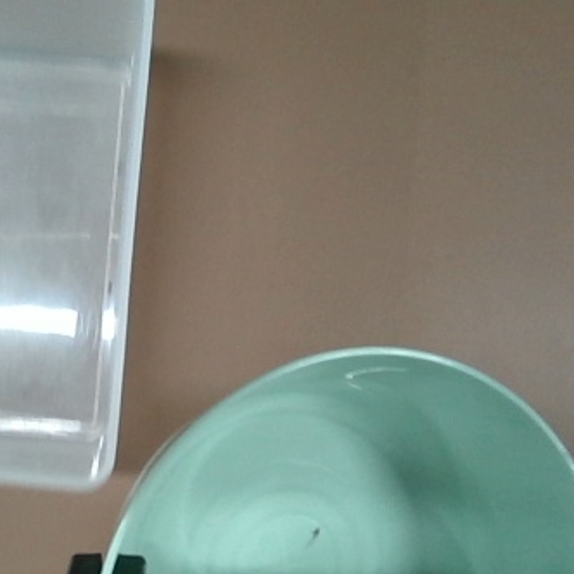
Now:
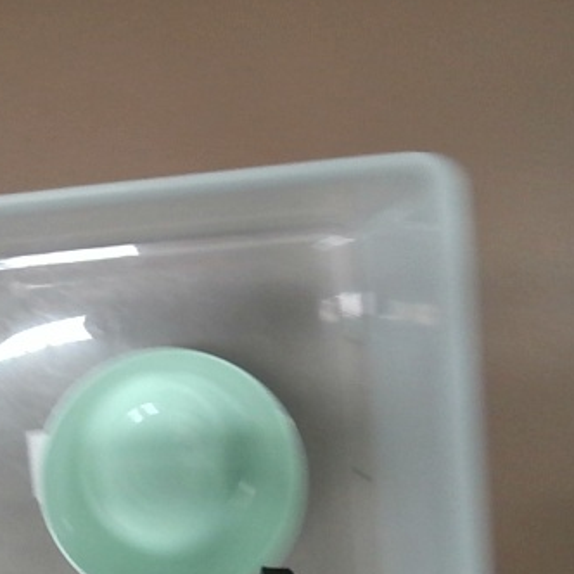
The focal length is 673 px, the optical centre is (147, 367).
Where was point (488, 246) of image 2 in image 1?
[258, 111]
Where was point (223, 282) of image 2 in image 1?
[22, 101]
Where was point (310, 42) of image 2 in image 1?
out of view
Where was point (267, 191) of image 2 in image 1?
out of view
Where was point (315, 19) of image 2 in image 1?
out of view
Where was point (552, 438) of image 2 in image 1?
[290, 290]
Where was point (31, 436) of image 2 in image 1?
out of view
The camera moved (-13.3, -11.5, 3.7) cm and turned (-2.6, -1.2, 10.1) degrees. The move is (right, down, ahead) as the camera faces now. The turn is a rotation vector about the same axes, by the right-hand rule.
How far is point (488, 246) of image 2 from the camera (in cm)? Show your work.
Match in image 1: (258, 111)
Lens distortion: small
Without the rotation = (258, 111) rotated by (2.6, 1.2, -10.1) degrees = (224, 57)
Disparity in x = 224 - 488 = -264 px
Pixels from centre = 224 - 147 = 77 px
Depth = (focal length × move right - pixels from centre × move ahead) / disparity = (673 × (-13.3) - 77 × 3.7) / (-264) = (-8950.9 - 284.9) / (-264) = -9235.8 / (-264) = 35.0 cm
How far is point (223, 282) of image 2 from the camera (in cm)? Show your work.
Match in image 1: (22, 101)
Lens distortion: small
Without the rotation = (22, 101) rotated by (2.6, 1.2, -10.1) degrees = (-14, 92)
Disparity in x = -14 - 223 = -237 px
Pixels from centre = -14 - 147 = -161 px
Depth = (focal length × move right - pixels from centre × move ahead) / disparity = (673 × (-13.3) - (-161) × 3.7) / (-237) = (-8950.9 - (-595.7)) / (-237) = -8355.2 / (-237) = 35.3 cm
